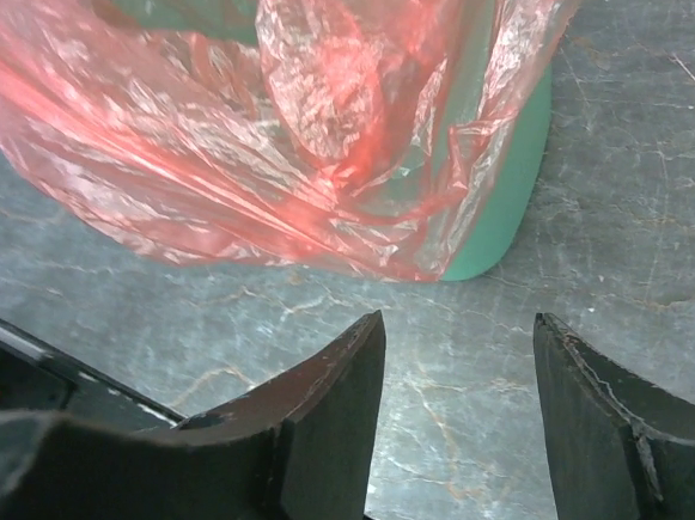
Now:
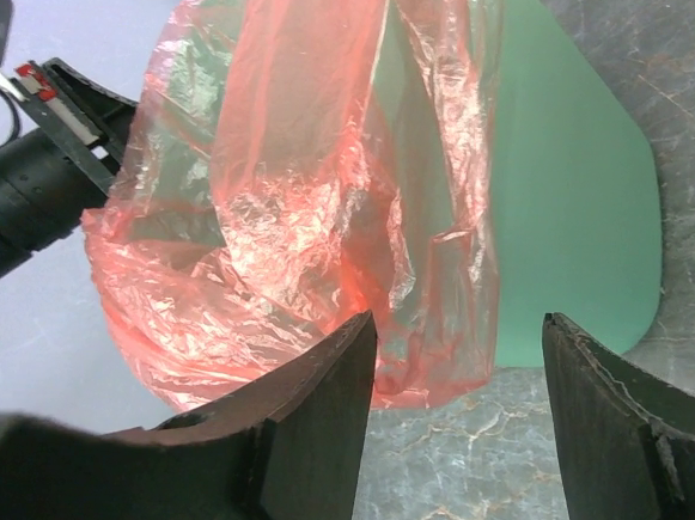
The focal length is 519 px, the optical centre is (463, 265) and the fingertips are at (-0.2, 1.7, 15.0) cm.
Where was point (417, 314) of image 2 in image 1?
[416, 190]
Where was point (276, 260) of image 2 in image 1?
[304, 79]
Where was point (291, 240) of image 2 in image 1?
[326, 65]
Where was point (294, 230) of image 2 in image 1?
[333, 56]
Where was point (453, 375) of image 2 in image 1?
[413, 259]
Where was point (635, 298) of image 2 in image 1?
[500, 239]
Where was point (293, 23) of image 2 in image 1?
out of view
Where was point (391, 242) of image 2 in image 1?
[417, 112]
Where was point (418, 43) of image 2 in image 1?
out of view
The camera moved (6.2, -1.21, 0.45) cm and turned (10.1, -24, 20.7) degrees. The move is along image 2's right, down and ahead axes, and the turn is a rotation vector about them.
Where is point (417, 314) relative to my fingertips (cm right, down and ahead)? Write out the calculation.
In image 1: (416, 190)
Lens distortion: small
With the camera's turn undone = (416, 190) rotated by (-10.1, 24, -20.7) degrees = (627, 262)
Disparity in x = 627 - 417 = 210 px
Pixels from centre = 627 - 463 = 164 px
Depth = (focal length * move right - pixels from centre * move ahead) / disparity = (519 * 6.2 - 164 * 0.45) / 210 = (3217.8 - 73.8) / 210 = 3144 / 210 = 15.0 cm
Right of the camera = (x - centre x) * depth / focal length = (417 - 463) * 15.0 / 519 = -1.3 cm
Down from the camera = (y - centre y) * depth / focal length = (314 - 265) * 15.0 / 519 = 1.4 cm
Offset = (right, down, depth) - fingertips = (-1.3, 1.4, 15.0) - (-0.2, 1.7, 15.0) = (-1.1, -0.3, 0.0) cm
Would closing now pinch that exact spot? yes
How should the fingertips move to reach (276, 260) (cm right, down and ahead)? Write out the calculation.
In image 1: (304, 79)
Lens distortion: small
With the camera's turn undone = (304, 79) rotated by (-10.1, 24, -20.7) degrees = (490, 207)
Disparity in x = 490 - 276 = 214 px
Pixels from centre = 490 - 463 = 27 px
Depth = (focal length * move right - pixels from centre * move ahead) / disparity = (519 * 6.2 - 27 * 0.45) / 214 = (3217.8 - 12.15) / 214 = 3205.65 / 214 = 15.0 cm
Right of the camera = (x - centre x) * depth / focal length = (276 - 463) * 15.0 / 519 = -5.4 cm
Down from the camera = (y - centre y) * depth / focal length = (260 - 265) * 15.0 / 519 = -0.1 cm
Offset = (right, down, depth) - fingertips = (-5.4, -0.1, 15.0) - (-0.2, 1.7, 15.0) = (-5.2, -1.8, 0.0) cm
Would closing now pinch that exact spot? no
